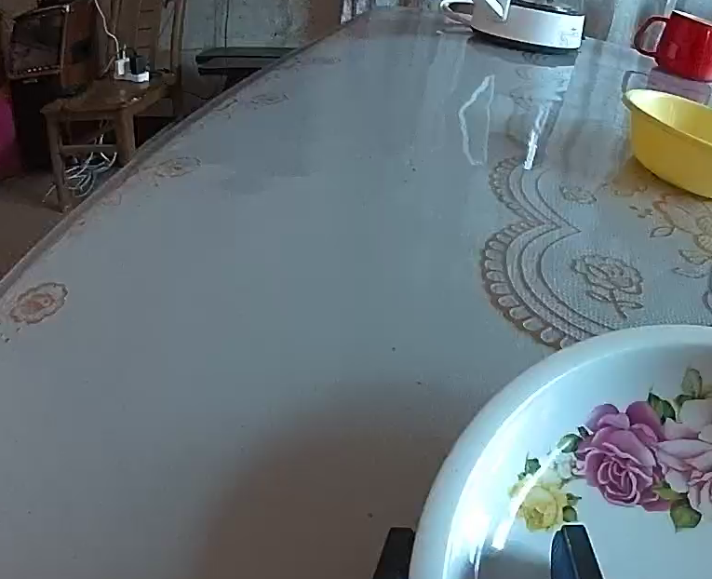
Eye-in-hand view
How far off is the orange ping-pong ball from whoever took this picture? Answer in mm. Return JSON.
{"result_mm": null}
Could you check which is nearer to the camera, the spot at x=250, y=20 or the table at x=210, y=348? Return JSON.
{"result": "table at x=210, y=348"}
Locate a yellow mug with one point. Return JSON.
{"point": null}
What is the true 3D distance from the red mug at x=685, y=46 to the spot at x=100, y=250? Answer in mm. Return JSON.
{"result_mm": 710}
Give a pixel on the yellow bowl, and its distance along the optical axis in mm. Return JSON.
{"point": [704, 153], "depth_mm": 284}
